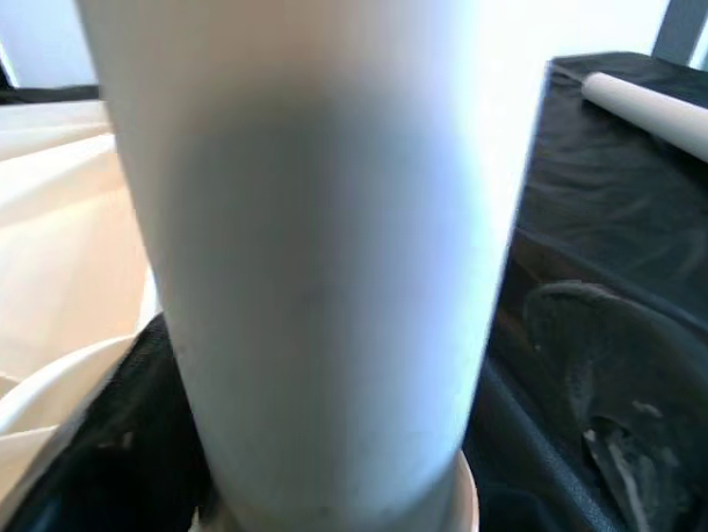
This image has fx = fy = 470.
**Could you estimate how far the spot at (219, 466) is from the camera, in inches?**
2.4 inches.

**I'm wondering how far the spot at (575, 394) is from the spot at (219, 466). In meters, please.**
0.058 meters.

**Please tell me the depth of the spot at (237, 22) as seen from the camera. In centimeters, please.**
3.6 centimeters.

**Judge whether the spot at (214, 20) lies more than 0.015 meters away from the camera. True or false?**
True.

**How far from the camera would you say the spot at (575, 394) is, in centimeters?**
7.9 centimeters.

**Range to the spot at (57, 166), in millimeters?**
273 millimeters.

